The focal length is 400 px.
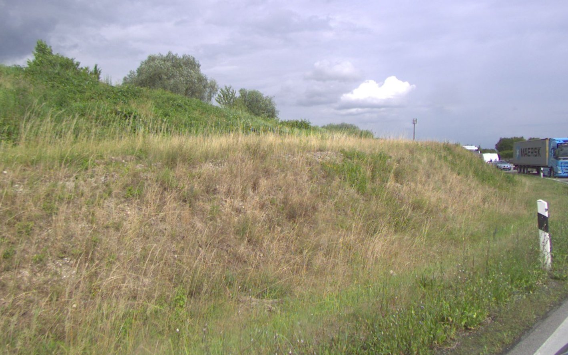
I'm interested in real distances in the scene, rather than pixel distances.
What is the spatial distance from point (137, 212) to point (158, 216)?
1.24 feet

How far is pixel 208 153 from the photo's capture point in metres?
9.03

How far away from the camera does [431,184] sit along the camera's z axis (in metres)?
14.9

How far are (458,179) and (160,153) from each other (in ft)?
45.8

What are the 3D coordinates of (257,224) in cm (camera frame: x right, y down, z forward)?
(-50, 83, 731)

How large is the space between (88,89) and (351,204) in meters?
16.6

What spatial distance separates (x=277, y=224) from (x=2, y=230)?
15.2 ft

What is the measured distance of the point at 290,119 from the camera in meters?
45.2

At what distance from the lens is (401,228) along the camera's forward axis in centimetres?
983

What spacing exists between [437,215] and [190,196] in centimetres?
794

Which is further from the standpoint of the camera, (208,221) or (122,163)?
(122,163)

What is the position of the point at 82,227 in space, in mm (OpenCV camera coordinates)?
(-2864, 690, 5399)

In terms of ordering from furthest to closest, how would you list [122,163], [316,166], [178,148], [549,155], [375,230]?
[549,155]
[316,166]
[375,230]
[178,148]
[122,163]

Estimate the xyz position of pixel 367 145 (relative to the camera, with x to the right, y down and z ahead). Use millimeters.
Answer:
(3118, -1173, 15407)

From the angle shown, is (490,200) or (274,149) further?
(490,200)

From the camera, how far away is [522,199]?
18.8 m

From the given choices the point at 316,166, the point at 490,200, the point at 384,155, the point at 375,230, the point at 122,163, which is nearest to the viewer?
the point at 122,163

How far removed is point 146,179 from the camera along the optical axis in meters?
6.91

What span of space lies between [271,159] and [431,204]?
17.1ft

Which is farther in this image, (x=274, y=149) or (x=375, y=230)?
(x=274, y=149)

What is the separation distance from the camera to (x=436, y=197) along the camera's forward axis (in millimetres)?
13333

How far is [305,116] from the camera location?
4496cm

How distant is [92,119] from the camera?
1334cm
